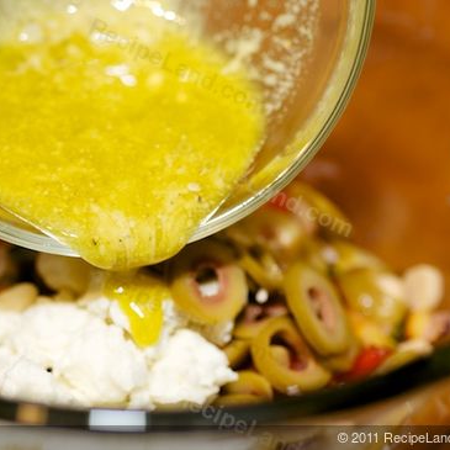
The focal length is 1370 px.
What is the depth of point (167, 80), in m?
0.302
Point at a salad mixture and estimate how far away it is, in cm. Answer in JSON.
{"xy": [165, 321], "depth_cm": 29.0}
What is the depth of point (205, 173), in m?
0.287
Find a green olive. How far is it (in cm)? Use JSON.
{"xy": [317, 310], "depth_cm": 30.8}
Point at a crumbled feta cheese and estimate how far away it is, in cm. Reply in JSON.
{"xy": [65, 353], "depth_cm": 28.5}
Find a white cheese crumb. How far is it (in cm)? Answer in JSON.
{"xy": [189, 370], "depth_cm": 28.5}
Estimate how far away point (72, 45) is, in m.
0.309
